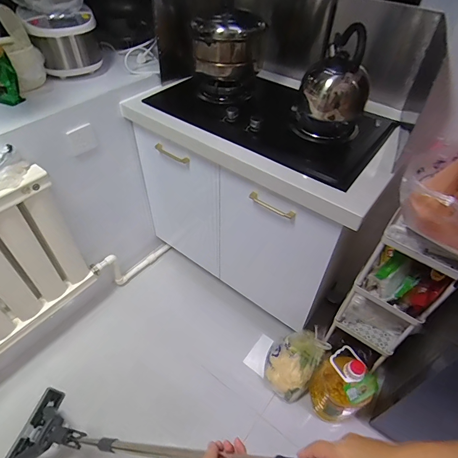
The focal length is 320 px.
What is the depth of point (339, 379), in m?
1.014
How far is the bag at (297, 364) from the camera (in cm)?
123.1
